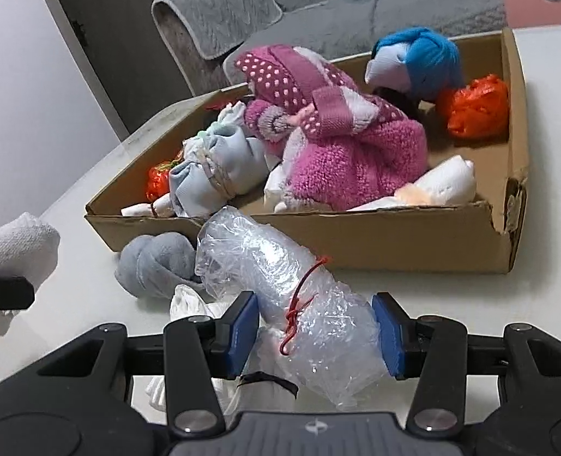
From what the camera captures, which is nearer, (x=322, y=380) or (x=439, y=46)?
(x=322, y=380)

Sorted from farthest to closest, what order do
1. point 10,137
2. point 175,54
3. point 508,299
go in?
point 175,54
point 10,137
point 508,299

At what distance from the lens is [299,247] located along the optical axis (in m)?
0.147

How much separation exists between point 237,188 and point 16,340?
0.264 m

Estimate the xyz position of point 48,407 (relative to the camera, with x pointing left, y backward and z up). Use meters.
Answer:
(0.040, -0.056, -0.031)

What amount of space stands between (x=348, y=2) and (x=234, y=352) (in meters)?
1.460

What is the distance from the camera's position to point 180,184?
289 mm

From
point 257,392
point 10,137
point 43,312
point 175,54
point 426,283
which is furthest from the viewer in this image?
point 175,54

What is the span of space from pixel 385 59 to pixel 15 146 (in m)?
1.464

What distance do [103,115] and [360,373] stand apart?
66.55 inches

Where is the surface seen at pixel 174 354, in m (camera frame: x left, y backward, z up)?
(0.023, -0.082, -0.027)

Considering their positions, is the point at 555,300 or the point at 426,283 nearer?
the point at 555,300

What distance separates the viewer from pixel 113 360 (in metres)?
0.079

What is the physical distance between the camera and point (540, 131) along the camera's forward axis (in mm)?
220

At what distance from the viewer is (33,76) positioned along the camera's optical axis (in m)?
1.260

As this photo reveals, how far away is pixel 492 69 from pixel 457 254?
215 millimetres

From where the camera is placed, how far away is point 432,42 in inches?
8.66

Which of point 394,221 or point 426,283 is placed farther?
point 426,283

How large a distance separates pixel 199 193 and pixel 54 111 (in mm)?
1412

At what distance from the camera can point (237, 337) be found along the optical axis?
0.104 meters

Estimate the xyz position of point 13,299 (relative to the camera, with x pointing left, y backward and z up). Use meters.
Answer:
(0.146, -0.183, -0.040)

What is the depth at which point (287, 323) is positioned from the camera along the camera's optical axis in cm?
12.6

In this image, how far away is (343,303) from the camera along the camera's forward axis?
124mm
